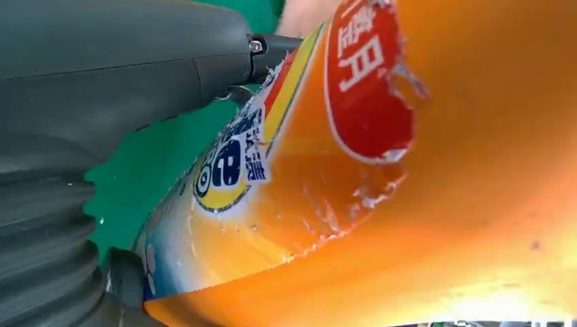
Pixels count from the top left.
Guess how far the point at (137,139) is from the lens. [cm] 25.1 centimetres
I'd like the distance from the camera to the point at (120,205). [cm] 25.0 centimetres
Say whether the point at (207,133) sits closer to the lens than the point at (107,198) does. nope
how far away is the point at (207,133) from the point at (122,215)
[cm] 11.2 centimetres
Please tell me the depth of the point at (122,215) as seen from the camera. [cm] 25.5 centimetres
Now find how far the point at (107,198) is from the point at (120,205). [cm] 1.2 centimetres
